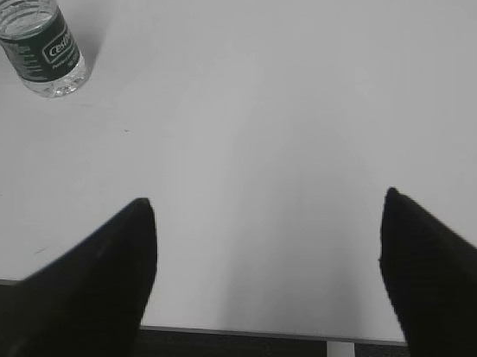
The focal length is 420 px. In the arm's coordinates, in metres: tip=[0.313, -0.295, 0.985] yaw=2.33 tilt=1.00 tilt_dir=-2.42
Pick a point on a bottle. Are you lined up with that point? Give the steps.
Bottle: at (34, 37)
Where the gripper would land if it went straight down: (250, 333)
Error right in the picture ≈ -0.179 m
Error up in the picture ≈ 0.214 m
Picture right, in the arm's axes = (cos(yaw), sin(yaw)) = (cos(2.33), sin(2.33)) = (-0.688, 0.725)
Picture up, in the arm's axes = (-sin(yaw), cos(yaw)) = (-0.725, -0.688)
Move = error right × picture right + error up × picture up = -0.179 × (-0.688, 0.725) + 0.214 × (-0.725, -0.688) = (-0.032, -0.277) m
Goal = tip + move = (0.313, -0.295) + (-0.032, -0.277) = (0.281, -0.572) m
Distance to move = √((-0.032)² + (-0.277)²) = 0.279 m
Lined up (within 0.02 m)? 0.279 ≥ 0.02, so no
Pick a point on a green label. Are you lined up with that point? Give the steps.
Green label: at (42, 57)
Where the gripper would land if it went straight down: (250, 333)
Error right in the picture ≈ -0.180 m
Error up in the picture ≈ 0.211 m
Picture right, in the arm's axes = (cos(yaw), sin(yaw)) = (cos(2.33), sin(2.33)) = (-0.688, 0.725)
Picture up, in the arm's axes = (-sin(yaw), cos(yaw)) = (-0.725, -0.688)
Move = error right × picture right + error up × picture up = -0.180 × (-0.688, 0.725) + 0.211 × (-0.725, -0.688) = (-0.029, -0.276) m
Goal = tip + move = (0.313, -0.295) + (-0.029, -0.276) = (0.284, -0.571) m
Distance to move = √((-0.029)² + (-0.276)²) = 0.278 m
Lined up (within 0.02 m)? 0.278 ≥ 0.02, so no
